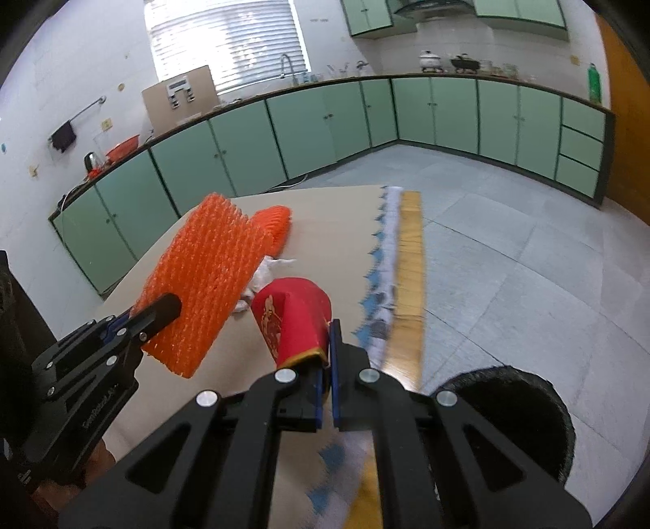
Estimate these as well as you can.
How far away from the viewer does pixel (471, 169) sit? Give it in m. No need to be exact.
I'd say 1.63 metres.

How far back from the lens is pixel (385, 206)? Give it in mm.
375 millimetres, roughly.

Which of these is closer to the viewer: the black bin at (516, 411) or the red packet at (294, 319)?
It looks like the red packet is nearer.

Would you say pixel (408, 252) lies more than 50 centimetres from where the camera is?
no

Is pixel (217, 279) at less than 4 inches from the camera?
no

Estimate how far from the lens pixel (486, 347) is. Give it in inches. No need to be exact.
25 inches, roughly.

